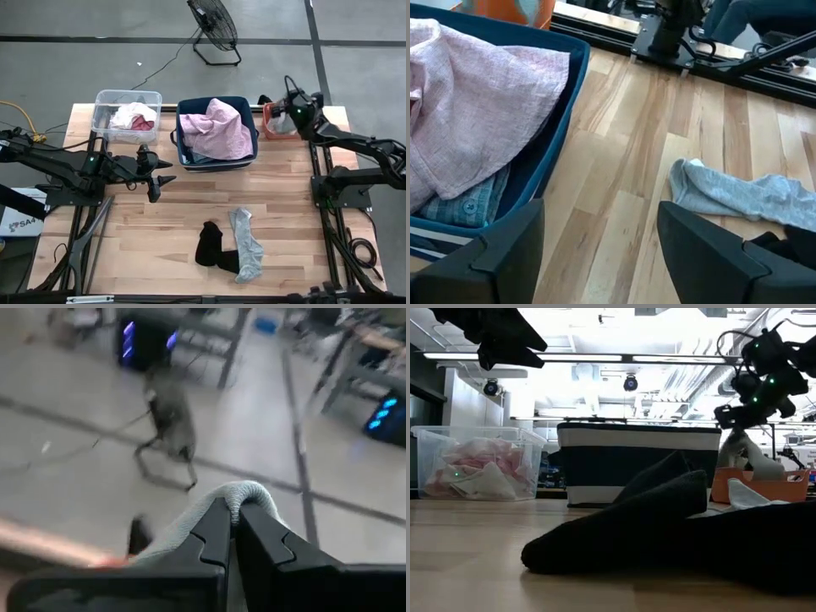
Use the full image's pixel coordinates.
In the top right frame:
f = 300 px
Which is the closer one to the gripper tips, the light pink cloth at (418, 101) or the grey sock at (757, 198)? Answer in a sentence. Go with the light pink cloth.
